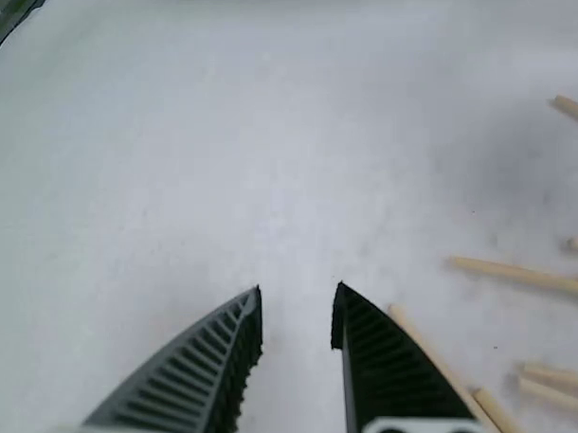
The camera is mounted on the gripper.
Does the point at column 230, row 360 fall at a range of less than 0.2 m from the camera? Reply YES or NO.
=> YES
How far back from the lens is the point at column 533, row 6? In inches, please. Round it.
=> 11 in
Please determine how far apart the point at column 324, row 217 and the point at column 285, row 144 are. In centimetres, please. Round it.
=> 7 cm
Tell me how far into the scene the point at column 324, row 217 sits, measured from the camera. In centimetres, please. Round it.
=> 24 cm
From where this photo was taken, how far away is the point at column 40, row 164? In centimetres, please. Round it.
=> 34 cm
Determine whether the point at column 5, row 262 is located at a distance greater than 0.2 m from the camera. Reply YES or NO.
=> YES
